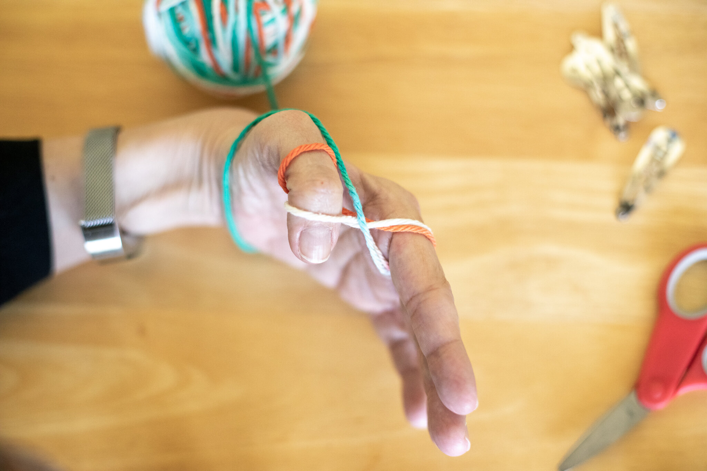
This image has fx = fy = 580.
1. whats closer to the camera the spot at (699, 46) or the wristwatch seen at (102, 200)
The wristwatch seen at (102, 200).
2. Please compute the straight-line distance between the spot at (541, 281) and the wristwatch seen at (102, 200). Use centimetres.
About 19.3 centimeters.
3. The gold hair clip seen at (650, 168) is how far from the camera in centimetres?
About 27.3 centimeters.
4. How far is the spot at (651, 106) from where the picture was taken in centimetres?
About 27.3 centimeters.
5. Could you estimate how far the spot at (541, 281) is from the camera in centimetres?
About 26.1 centimeters.
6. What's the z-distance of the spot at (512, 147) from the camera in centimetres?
About 27.5 centimeters.
